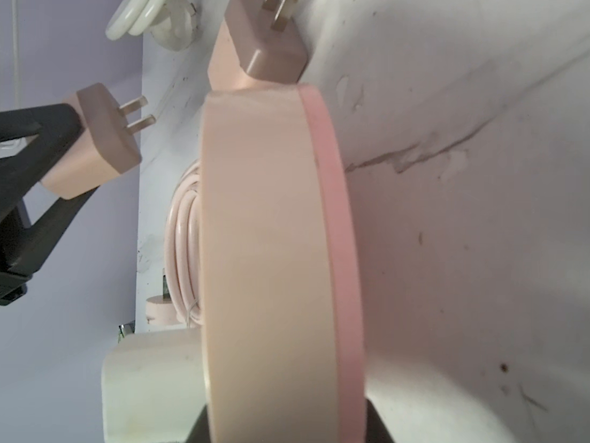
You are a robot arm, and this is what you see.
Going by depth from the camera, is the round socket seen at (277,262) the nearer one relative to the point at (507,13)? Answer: yes
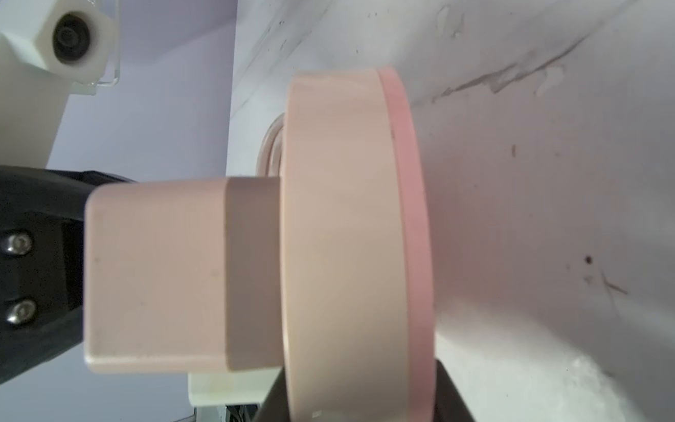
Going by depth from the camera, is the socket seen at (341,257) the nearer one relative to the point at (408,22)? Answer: yes
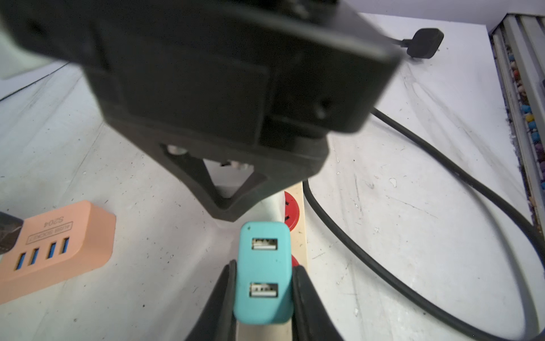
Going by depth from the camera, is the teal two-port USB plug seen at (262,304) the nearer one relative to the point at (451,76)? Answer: yes
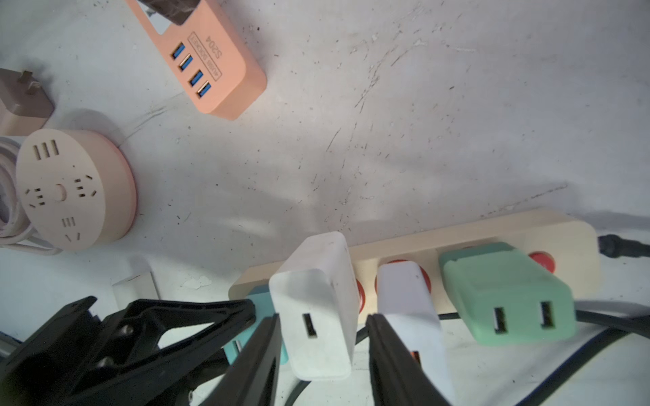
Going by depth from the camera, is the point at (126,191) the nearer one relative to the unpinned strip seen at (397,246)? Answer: no
